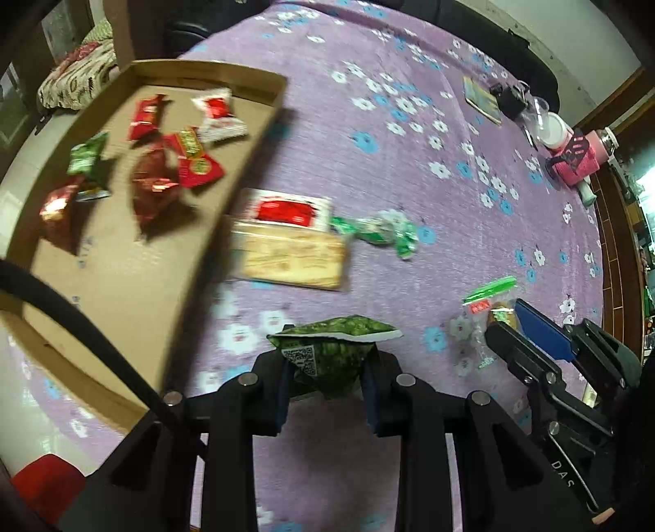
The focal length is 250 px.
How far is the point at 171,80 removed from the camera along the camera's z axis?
18.0 centimetres

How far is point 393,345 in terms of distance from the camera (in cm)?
18.1

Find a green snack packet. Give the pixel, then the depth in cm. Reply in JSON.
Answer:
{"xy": [333, 351], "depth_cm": 9.1}

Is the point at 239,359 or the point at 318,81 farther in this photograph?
the point at 318,81

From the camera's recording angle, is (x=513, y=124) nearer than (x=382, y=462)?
No

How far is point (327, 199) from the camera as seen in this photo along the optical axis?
19.9 centimetres

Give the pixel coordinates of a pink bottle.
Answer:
[598,147]

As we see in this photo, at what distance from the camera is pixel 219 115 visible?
17.0cm

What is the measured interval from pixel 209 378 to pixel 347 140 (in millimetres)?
234

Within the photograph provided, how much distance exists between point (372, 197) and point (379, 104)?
0.138m

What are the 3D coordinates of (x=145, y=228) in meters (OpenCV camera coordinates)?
(-0.137, -0.031, 0.155)

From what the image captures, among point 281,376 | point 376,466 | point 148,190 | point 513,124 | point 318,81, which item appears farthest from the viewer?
point 513,124

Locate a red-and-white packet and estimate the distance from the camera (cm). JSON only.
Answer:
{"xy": [285, 211], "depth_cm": 17.6}

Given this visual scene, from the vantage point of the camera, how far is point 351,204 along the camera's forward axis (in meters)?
0.203

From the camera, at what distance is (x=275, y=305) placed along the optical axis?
0.171 metres

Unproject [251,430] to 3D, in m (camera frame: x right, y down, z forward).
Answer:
(-0.023, 0.051, 0.066)

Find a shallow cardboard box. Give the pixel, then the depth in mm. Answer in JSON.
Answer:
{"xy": [123, 253], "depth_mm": 146}

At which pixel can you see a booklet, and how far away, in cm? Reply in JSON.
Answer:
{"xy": [480, 98], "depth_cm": 31.2}

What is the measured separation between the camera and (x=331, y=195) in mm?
201

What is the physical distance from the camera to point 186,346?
0.487 feet

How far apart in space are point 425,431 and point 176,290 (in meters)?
0.167

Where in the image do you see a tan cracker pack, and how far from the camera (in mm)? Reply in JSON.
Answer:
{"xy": [293, 257], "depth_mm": 168}

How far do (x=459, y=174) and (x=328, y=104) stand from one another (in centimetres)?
16.6
